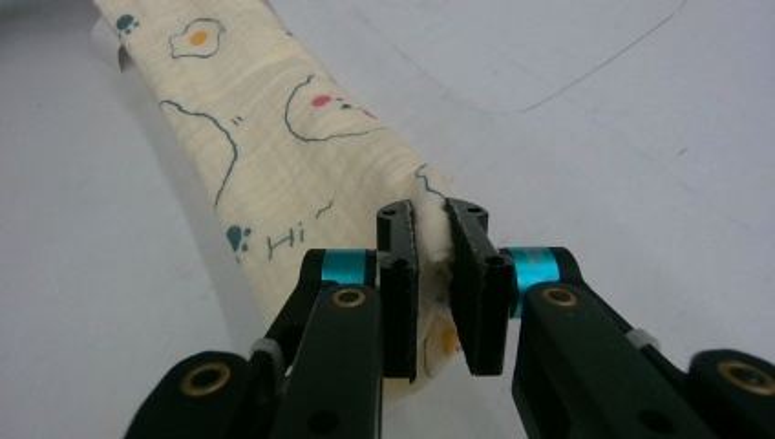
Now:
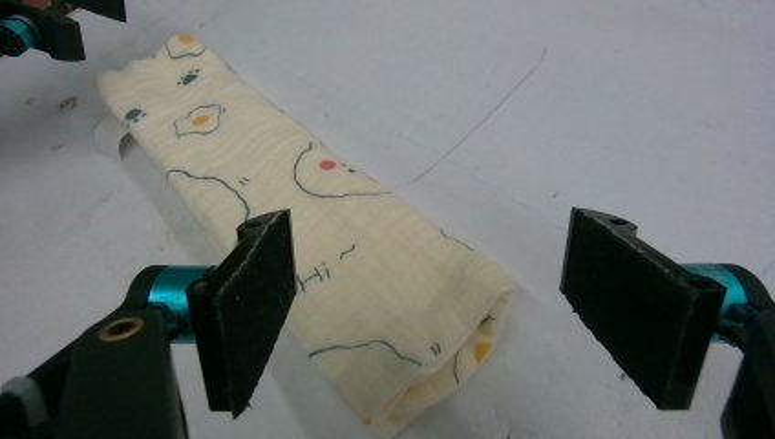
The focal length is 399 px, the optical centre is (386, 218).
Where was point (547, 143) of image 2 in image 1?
[678, 97]
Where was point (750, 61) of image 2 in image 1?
out of view
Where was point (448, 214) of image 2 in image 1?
[560, 152]
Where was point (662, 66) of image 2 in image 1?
out of view
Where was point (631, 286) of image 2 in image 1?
on the gripper
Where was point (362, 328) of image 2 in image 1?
hidden
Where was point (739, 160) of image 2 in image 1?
out of view
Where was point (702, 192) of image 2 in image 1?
out of view
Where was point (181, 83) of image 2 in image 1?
out of view
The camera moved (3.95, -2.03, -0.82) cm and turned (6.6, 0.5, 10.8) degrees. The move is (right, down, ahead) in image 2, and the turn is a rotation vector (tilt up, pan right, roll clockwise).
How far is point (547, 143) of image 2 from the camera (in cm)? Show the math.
In image 1: (678, 97)
Lens distortion: small
With the camera's turn undone = (678, 97) rotated by (-6.6, -0.5, -10.8) degrees = (640, 97)
Disparity in x = 640 - 547 = 93 px
Pixels from centre = 640 - 386 = 254 px
Depth = (focal length · move right - pixels from centre · move ahead) / disparity = (399 · 3.95 - 254 · (-0.82)) / 93 = (1576.05 - (-208.28)) / 93 = 1784.33 / 93 = 19.2 cm
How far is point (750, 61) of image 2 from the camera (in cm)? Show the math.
In image 1: out of view, so can't triangulate
Depth ≈ 18.7 cm
